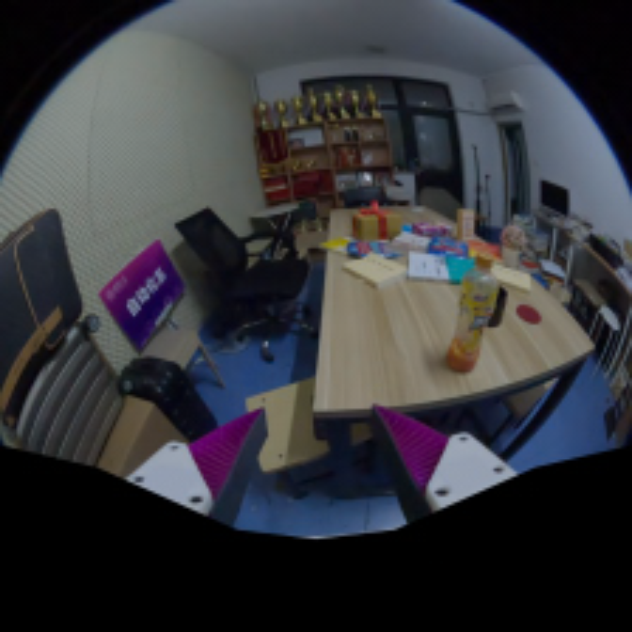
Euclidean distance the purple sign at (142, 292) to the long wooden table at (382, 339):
1.178m
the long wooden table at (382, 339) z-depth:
0.511m
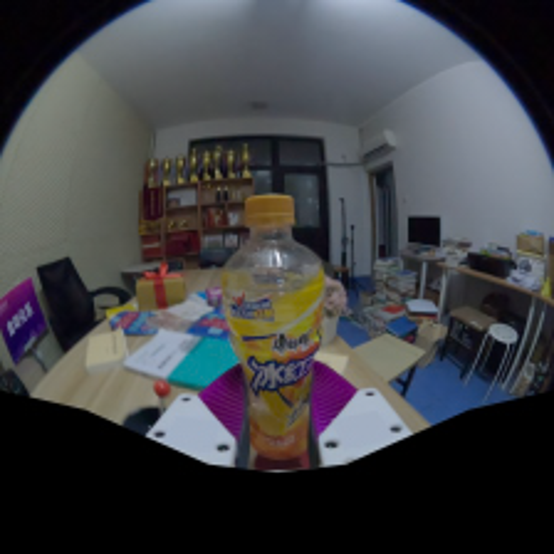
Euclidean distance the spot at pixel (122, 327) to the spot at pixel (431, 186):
2.611m
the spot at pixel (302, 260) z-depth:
0.101m
